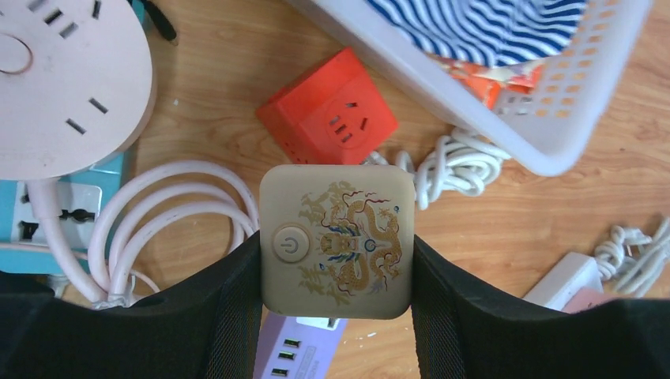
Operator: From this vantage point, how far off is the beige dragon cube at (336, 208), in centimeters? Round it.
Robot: It's roughly 12 centimeters from the lens.
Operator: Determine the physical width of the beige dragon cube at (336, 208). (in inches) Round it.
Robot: My estimate is 2 inches.
